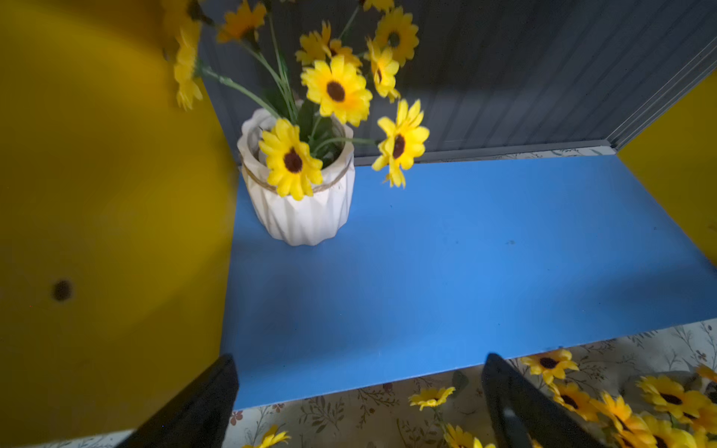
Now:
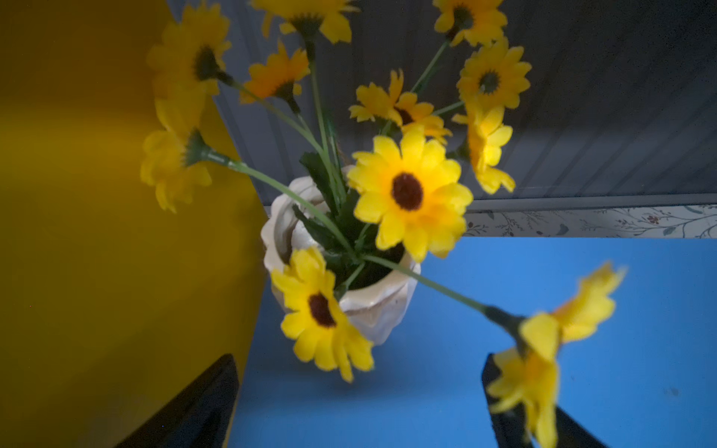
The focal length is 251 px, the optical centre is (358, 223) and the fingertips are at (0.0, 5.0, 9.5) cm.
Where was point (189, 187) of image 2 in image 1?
[191, 97]
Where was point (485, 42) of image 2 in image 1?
[385, 8]
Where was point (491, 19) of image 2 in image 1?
out of view
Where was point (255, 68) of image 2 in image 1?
[229, 15]
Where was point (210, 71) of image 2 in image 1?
[198, 15]
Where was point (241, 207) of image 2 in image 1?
[214, 137]
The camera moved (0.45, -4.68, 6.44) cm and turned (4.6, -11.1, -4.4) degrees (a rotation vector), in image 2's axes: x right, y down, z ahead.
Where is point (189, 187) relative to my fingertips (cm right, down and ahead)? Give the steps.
Match in image 1: (191, 97)
Lens distortion: small
Corrected for the turn = (191, 97) rotated by (-4.6, 11.1, 4.4) degrees = (266, 123)
Shift in x = 266 - 189 = 77 px
Pixels from centre = 266 - 358 = -92 px
Depth = (focal length * move right - pixels from centre * move ahead) / shift = (251 * 0.45 - (-92) * 6.44) / 77 = (112.95 - (-592.48)) / 77 = 705.43 / 77 = 9.2 cm
Right of the camera = (x - centre x) * depth / focal length = (189 - 358) * 9.2 / 251 = -6.2 cm
Down from the camera = (y - centre y) * depth / focal length = (187 - 223) * 9.2 / 251 = -1.3 cm
From the fingertips = (right, down, depth) - fingertips = (-6.2, -1.3, 9.2) - (0.0, 5.0, 9.5) = (-6.2, -6.3, -0.3) cm
Would the fingertips close on that exact spot? no
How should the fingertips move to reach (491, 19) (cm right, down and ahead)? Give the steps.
Match in image 1: out of view, so can't triangulate
Depth: about 10.8 cm
Right of the camera: about 5.7 cm
Down from the camera: about -8.2 cm
From the fingertips = (right, down, depth) - fingertips = (5.7, -8.2, 10.8) - (0.0, 5.0, 9.5) = (5.7, -13.2, 1.3) cm
Would the fingertips close on that exact spot? no
